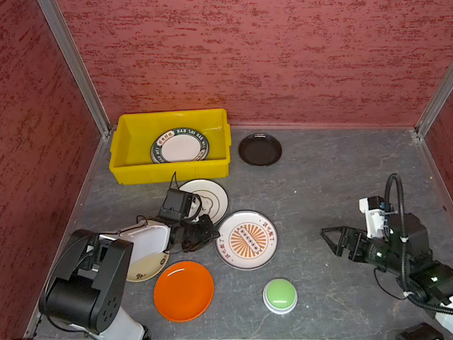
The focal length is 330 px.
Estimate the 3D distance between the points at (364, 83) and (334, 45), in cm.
19.7
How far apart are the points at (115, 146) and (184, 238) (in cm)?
44.4
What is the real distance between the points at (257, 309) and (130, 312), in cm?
31.9
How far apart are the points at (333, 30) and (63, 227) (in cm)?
101.3
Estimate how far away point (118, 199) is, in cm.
104.4
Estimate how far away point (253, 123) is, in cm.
128.4
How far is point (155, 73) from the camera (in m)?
1.094
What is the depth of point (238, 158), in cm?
115.2
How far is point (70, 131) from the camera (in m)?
1.053
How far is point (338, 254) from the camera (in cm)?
70.7
